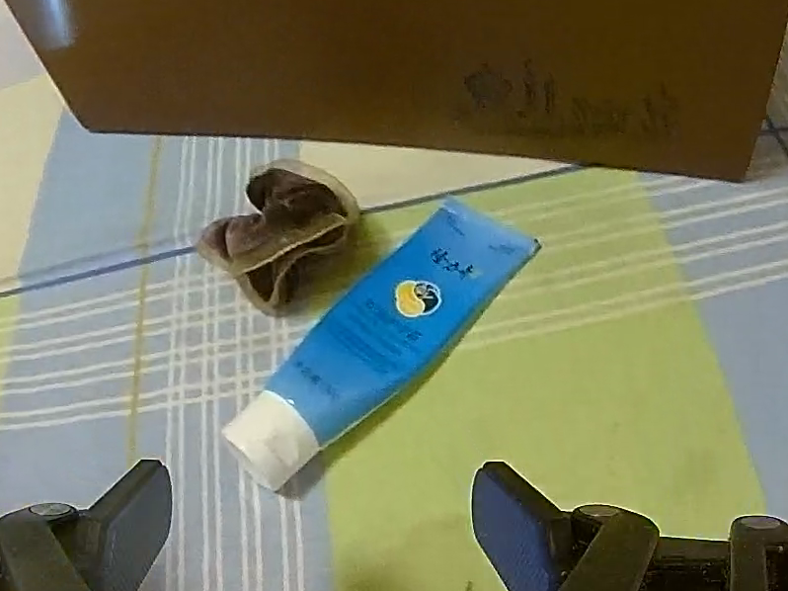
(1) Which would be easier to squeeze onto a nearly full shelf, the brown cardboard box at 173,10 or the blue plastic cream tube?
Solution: the blue plastic cream tube
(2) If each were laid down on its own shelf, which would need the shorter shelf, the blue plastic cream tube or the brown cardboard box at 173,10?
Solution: the blue plastic cream tube
